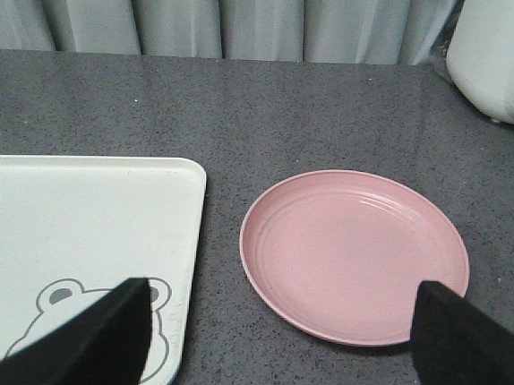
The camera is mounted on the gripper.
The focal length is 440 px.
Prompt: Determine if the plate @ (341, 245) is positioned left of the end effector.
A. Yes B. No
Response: B. No

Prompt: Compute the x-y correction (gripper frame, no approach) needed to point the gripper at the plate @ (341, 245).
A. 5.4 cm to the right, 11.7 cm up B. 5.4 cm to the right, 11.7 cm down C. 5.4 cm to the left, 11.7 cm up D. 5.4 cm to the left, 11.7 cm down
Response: B. 5.4 cm to the right, 11.7 cm down

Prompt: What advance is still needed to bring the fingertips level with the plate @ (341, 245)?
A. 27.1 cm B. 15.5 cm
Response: A. 27.1 cm

